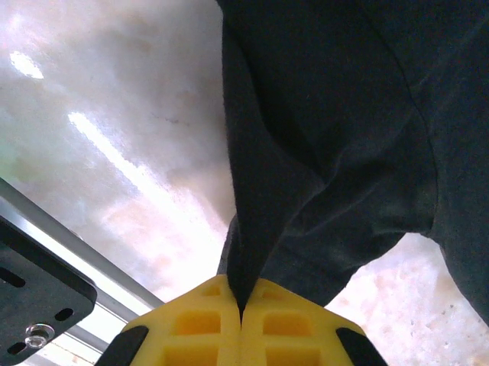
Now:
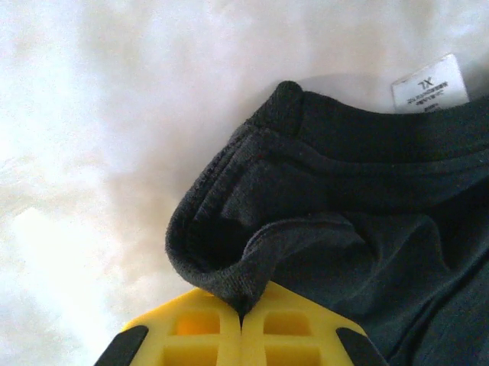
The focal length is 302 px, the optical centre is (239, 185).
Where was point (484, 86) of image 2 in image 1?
out of view
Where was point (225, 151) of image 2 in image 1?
moved
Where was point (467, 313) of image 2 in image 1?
out of view
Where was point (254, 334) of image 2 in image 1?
on the gripper
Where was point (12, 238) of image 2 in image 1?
out of view
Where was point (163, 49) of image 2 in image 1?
out of view
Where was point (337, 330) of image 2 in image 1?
on the gripper
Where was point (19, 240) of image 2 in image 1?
out of view
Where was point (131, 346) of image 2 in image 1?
on the gripper
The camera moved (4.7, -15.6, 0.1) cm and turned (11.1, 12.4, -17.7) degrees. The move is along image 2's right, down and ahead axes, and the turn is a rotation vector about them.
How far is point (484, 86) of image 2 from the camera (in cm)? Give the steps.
In image 1: out of view, so can't triangulate
Depth by eye ≈ 13.2 cm
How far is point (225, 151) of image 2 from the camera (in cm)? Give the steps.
In image 1: it moved, so can't triangulate
Depth by eye ≈ 10.2 cm
